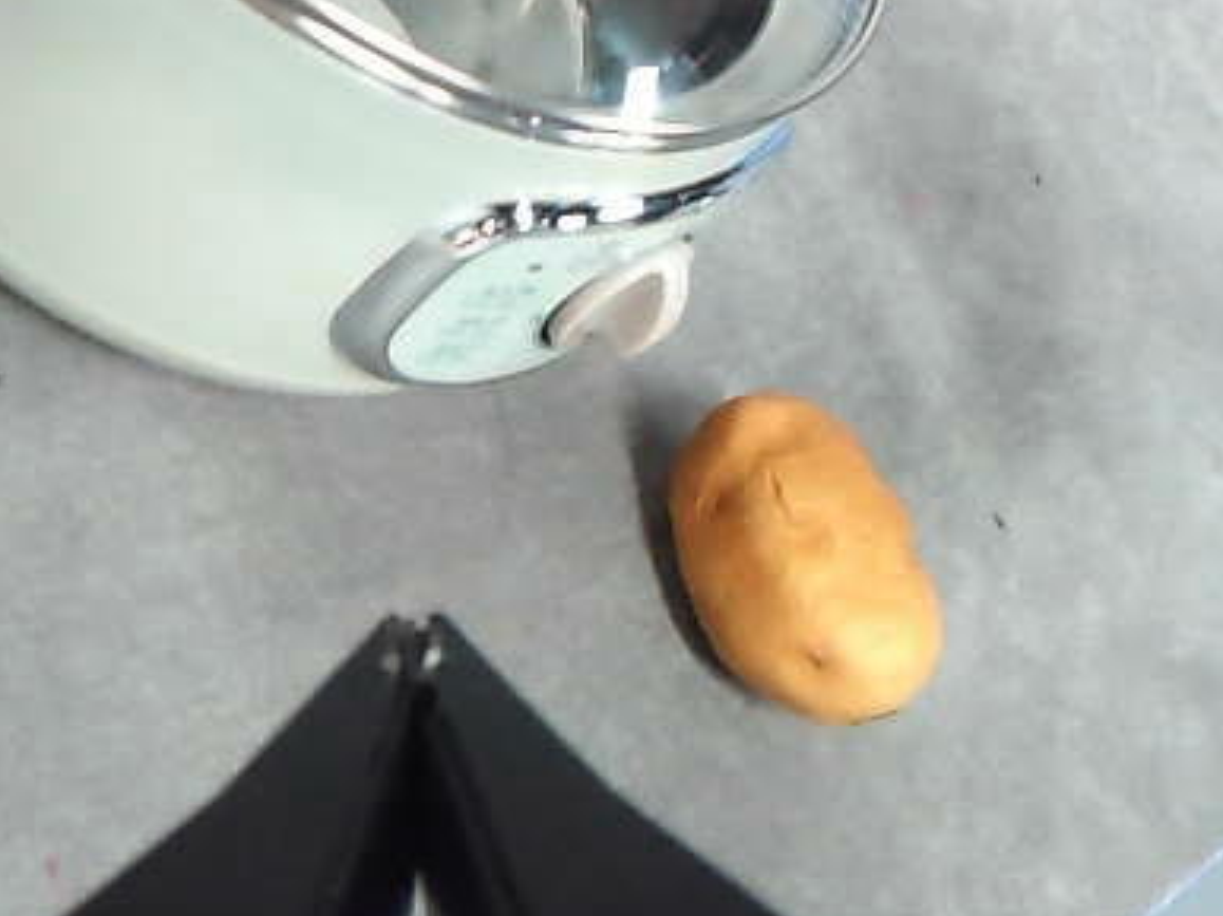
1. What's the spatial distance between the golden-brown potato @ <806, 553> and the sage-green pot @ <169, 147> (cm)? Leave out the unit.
20.7
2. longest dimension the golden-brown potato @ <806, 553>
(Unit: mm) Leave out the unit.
95
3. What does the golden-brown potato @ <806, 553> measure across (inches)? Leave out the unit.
2.6
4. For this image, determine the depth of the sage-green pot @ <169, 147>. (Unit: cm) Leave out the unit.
27.3
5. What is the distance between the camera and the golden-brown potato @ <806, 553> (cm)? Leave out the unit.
38.3
